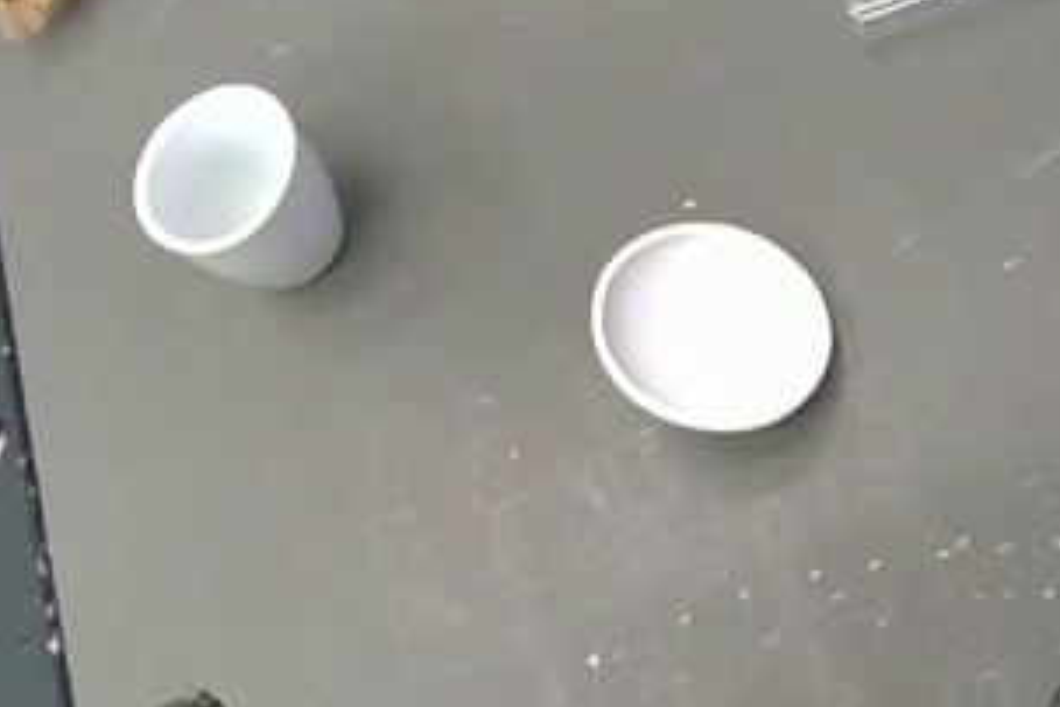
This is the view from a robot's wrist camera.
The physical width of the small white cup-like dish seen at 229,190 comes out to 5 centimeters.
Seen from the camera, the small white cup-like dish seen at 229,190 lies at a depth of 34 centimeters.
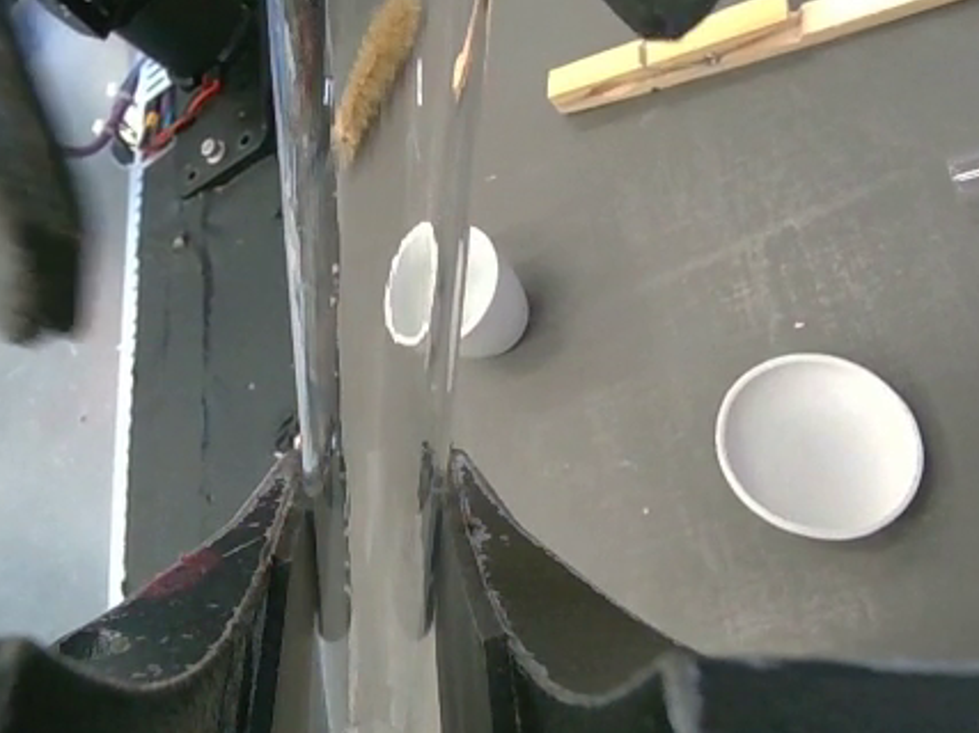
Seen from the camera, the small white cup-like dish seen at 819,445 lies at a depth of 25 centimeters.
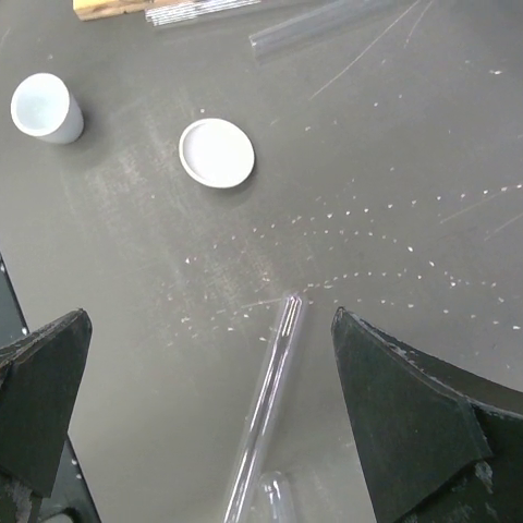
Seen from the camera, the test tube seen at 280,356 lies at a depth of 28 centimeters.
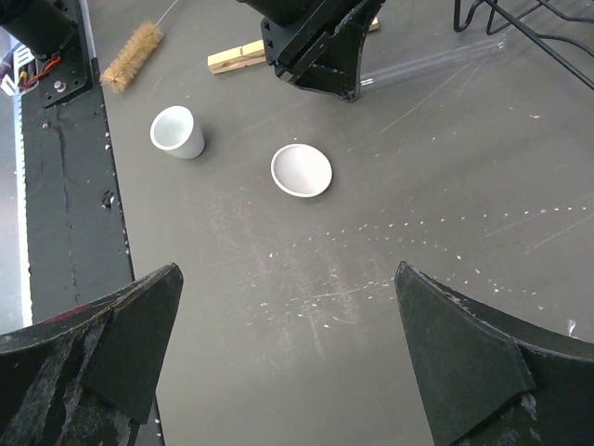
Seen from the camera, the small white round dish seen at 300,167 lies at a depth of 32 centimeters.
